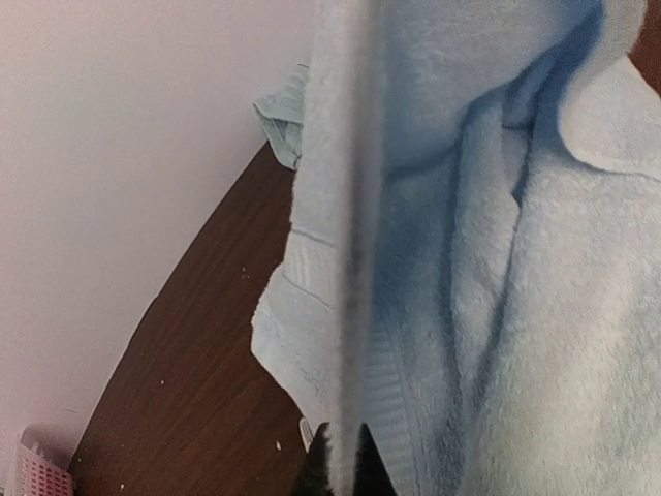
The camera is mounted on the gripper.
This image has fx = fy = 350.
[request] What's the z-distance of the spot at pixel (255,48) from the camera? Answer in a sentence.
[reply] From the viewpoint of this photo, the spot at pixel (255,48) is 336 millimetres away.
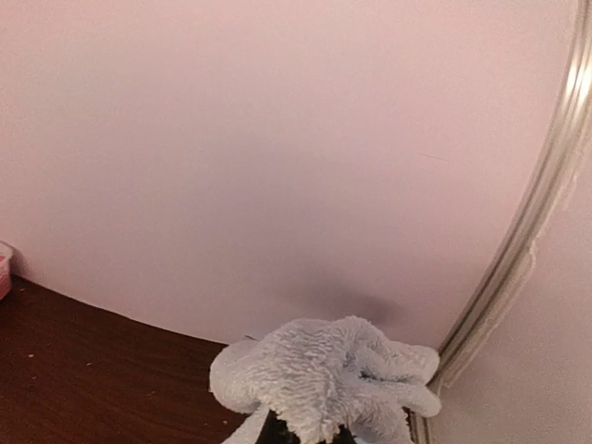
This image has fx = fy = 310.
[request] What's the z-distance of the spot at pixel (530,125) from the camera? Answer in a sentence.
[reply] From the viewpoint of this photo, the spot at pixel (530,125) is 320 millimetres away.
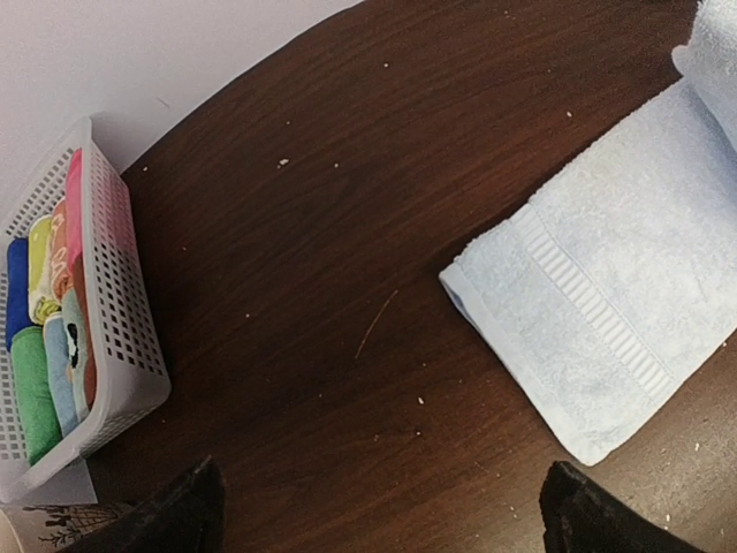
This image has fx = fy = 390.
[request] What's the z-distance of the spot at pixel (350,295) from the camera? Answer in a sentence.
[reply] From the viewpoint of this photo, the spot at pixel (350,295) is 279 millimetres away.
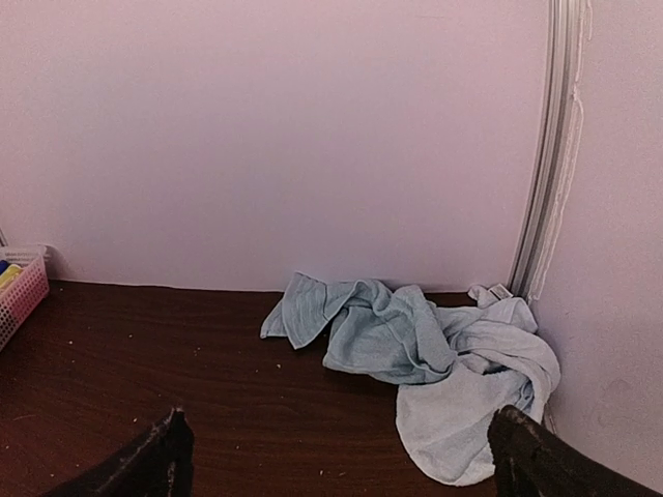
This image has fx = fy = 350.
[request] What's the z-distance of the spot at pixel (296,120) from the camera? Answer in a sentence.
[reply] From the viewpoint of this photo, the spot at pixel (296,120) is 449 millimetres away.
